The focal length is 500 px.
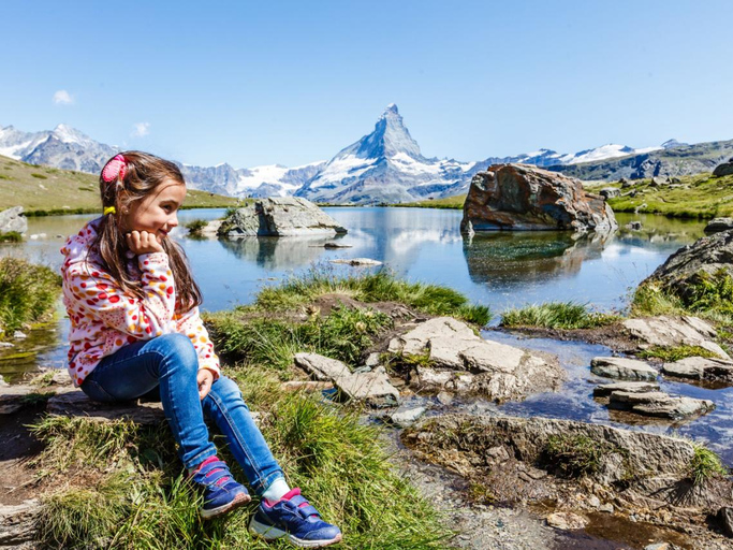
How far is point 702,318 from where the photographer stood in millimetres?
11492

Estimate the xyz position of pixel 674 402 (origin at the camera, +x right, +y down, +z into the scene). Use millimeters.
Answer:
(3977, 1644, 6501)

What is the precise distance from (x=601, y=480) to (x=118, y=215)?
16.2ft

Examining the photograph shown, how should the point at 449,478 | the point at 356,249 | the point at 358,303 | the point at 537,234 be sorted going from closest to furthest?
the point at 449,478
the point at 358,303
the point at 356,249
the point at 537,234

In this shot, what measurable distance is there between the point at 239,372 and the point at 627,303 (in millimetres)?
11387

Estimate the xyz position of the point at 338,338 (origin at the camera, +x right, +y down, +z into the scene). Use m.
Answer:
(-0.51, 1.16, 9.06)

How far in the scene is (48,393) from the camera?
14.2 feet

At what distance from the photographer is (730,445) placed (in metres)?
5.67

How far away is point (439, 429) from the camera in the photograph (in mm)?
5893

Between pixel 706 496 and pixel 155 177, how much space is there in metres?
5.50

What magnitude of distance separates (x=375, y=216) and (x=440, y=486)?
69000 millimetres

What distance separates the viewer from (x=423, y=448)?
566 cm

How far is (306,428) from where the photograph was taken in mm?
4092

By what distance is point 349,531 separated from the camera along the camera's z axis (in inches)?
139

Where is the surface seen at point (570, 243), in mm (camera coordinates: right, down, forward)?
(13002, -2015, 32035)

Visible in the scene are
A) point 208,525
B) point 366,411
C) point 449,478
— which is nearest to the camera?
point 208,525

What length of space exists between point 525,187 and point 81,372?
140 ft

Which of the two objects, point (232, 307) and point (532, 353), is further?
point (232, 307)

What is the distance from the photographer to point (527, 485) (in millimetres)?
4898

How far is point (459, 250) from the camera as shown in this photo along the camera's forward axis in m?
28.1

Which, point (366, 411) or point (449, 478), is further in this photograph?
point (366, 411)

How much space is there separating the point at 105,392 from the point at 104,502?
2.83ft

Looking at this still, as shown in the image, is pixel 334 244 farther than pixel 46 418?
Yes
